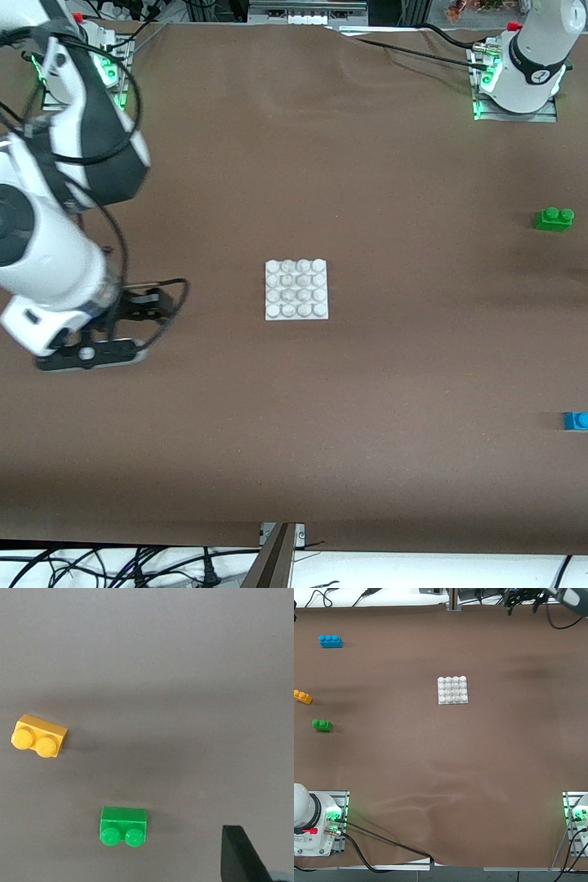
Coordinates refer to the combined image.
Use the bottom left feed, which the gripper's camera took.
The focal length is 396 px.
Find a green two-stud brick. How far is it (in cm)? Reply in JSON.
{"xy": [123, 826], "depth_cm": 52.7}
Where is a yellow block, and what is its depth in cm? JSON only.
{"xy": [39, 736], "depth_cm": 50.1}
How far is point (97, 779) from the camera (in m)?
0.557
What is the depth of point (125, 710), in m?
0.539
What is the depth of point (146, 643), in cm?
52.2
